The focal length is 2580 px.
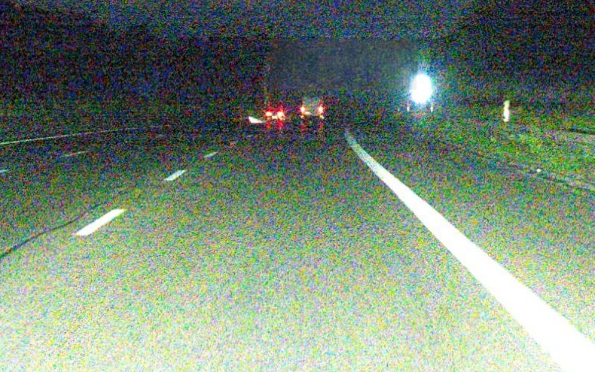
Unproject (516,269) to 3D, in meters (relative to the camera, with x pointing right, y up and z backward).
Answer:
(1.87, -0.72, -22.10)

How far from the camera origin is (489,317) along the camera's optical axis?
17.6 m

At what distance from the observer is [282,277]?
69.8 feet

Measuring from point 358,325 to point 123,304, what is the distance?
2311 mm

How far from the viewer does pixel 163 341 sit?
52.1 ft

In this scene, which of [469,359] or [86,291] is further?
[86,291]

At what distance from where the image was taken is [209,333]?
1649 cm

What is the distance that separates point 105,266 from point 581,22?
57396 millimetres

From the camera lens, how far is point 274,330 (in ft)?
54.3

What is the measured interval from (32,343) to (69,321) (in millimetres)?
1319

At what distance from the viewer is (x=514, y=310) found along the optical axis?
18054mm

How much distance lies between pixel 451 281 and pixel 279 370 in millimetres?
6563

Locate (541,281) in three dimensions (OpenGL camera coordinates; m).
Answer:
(1.96, -0.76, -20.68)

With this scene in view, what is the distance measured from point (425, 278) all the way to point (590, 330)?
4.64 m

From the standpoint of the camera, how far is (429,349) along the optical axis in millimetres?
15442

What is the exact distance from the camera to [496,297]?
19.1 m

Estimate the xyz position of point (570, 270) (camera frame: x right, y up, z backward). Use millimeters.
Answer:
(2337, -722, -22085)

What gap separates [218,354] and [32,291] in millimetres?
4479

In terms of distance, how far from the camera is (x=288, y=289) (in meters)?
19.7
